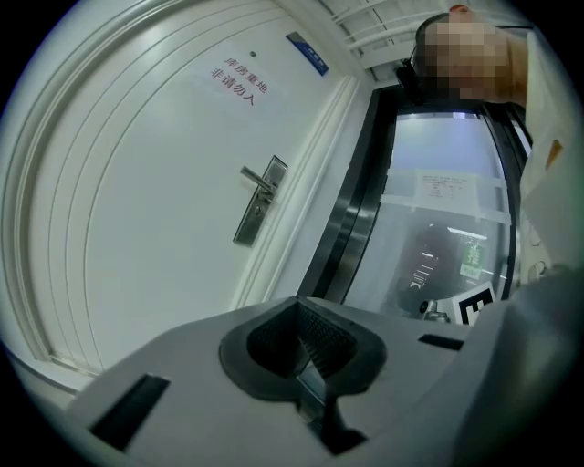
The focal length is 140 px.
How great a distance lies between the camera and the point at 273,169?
1.488 ft

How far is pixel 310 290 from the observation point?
61.2 cm

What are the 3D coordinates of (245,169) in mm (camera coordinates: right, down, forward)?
(-128, -169, 338)

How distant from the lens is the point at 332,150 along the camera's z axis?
549mm

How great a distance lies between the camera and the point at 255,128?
381 mm

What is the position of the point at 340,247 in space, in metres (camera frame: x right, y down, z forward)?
(0.234, 0.078, 0.664)

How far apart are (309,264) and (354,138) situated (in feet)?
2.547

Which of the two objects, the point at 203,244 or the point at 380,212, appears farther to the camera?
the point at 380,212

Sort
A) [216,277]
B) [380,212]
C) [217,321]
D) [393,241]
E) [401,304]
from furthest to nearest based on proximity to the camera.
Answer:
[380,212] → [393,241] → [401,304] → [216,277] → [217,321]

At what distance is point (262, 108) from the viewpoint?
1.221ft

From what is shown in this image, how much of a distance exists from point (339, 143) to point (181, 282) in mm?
878

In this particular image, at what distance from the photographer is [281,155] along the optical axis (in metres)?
0.466

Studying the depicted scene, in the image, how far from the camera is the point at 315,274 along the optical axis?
2.061ft

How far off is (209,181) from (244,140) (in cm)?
16.7

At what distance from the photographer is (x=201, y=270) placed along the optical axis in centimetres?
37.7

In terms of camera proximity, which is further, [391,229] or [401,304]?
[391,229]

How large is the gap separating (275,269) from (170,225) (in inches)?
14.53

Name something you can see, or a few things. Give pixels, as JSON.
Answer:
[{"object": "white door", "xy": [137, 227]}]
